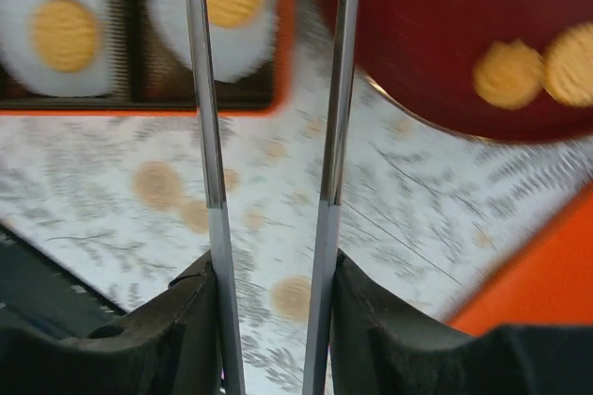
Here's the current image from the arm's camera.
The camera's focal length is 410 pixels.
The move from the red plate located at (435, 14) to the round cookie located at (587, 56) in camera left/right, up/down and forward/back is 94 mm right, 31 mm down and 10 mm back.
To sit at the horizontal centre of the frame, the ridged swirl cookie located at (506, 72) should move left.
